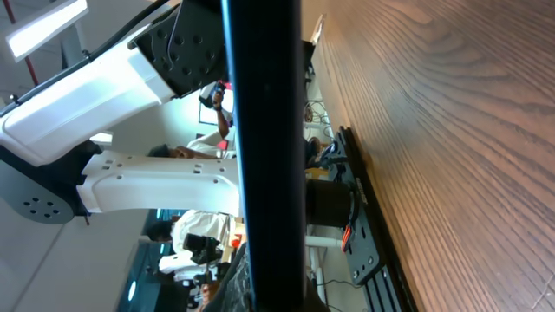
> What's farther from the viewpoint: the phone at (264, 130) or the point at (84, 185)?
point at (84, 185)
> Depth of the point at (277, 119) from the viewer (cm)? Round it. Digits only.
5
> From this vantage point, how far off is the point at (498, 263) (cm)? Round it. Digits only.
20
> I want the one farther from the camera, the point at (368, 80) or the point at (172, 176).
point at (368, 80)
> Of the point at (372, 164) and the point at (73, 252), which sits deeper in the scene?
point at (73, 252)
